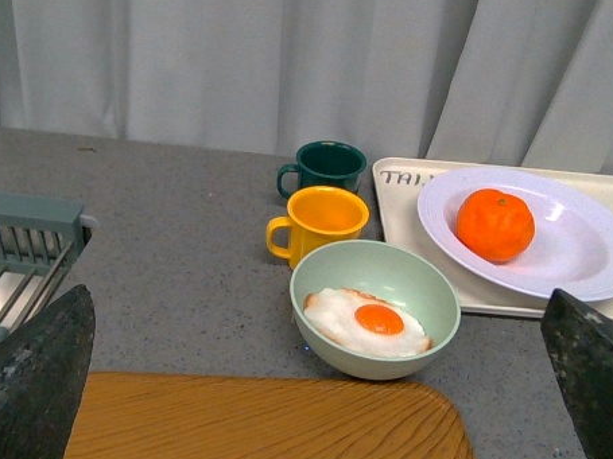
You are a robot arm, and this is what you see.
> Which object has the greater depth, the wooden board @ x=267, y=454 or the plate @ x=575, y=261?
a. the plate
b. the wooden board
a.
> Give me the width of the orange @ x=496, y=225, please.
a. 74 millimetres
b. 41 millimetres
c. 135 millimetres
a.
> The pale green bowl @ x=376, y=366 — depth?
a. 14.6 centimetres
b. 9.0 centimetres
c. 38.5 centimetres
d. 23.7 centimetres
c.
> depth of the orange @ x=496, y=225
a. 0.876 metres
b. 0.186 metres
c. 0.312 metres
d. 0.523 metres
d.
